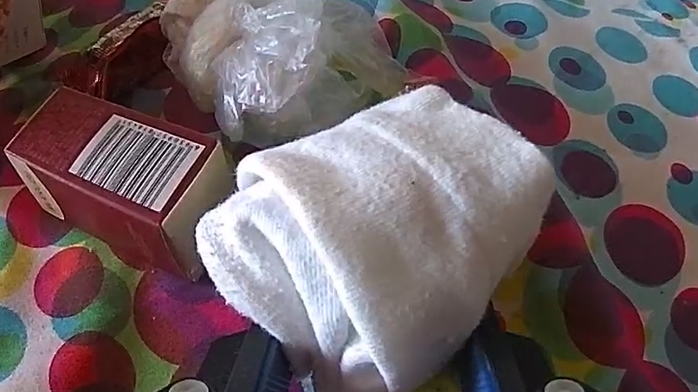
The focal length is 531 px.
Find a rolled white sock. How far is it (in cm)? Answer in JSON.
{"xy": [384, 235], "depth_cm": 9.0}
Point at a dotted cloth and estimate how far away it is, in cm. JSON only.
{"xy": [678, 226], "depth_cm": 14.9}
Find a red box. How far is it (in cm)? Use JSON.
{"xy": [115, 175], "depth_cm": 11.9}
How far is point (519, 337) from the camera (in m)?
0.093
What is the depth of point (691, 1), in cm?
24.5
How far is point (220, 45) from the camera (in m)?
0.145
